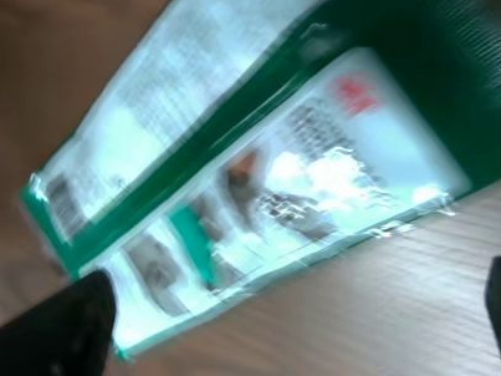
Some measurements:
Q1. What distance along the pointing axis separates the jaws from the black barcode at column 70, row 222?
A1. 14.9 centimetres from the fingertips.

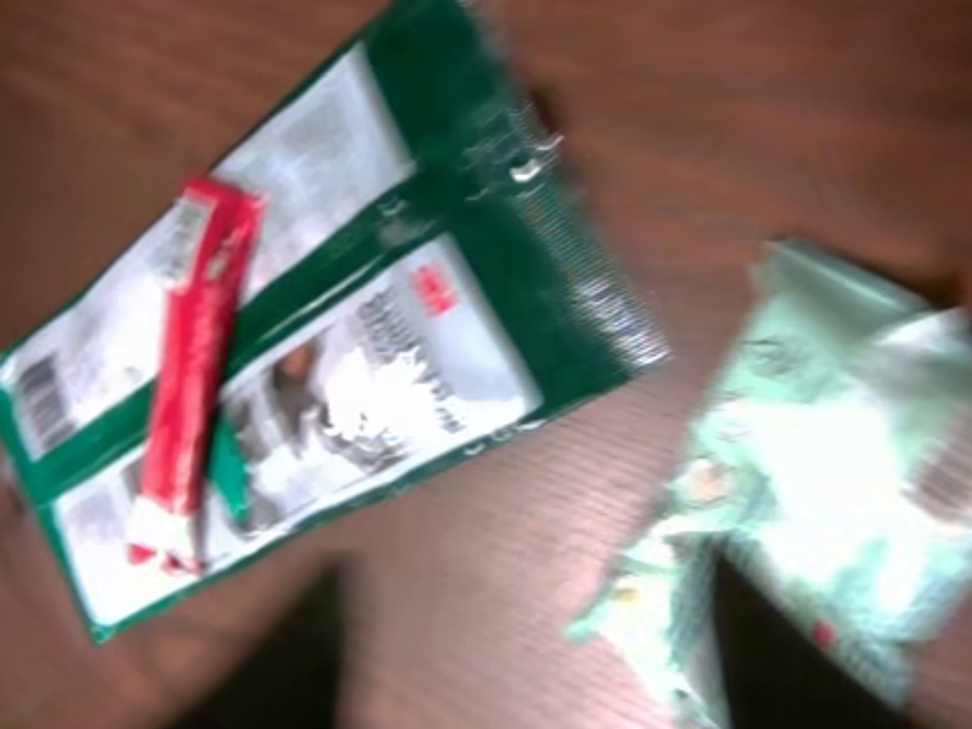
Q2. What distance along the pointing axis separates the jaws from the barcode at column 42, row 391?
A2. 21.3 centimetres from the fingertips.

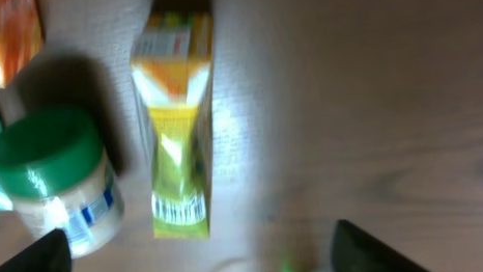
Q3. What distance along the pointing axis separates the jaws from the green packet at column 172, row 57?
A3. 8.0 centimetres from the fingertips.

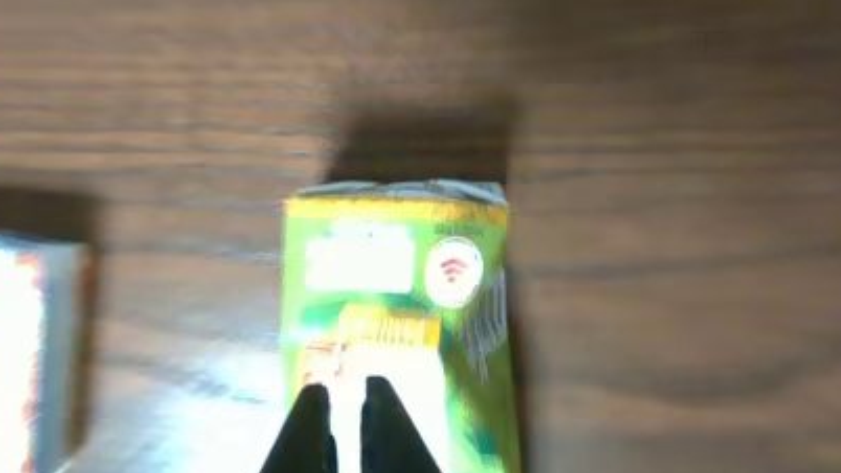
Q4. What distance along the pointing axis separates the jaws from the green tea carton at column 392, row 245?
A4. 6.8 centimetres from the fingertips.

